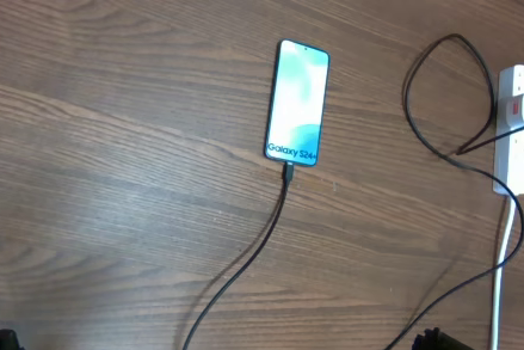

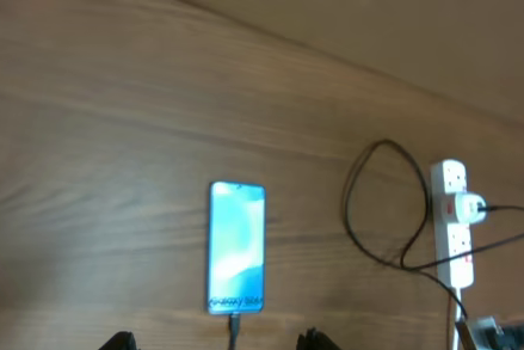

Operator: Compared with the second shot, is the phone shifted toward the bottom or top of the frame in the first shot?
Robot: top
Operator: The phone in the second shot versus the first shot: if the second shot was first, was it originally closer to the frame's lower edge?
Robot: yes
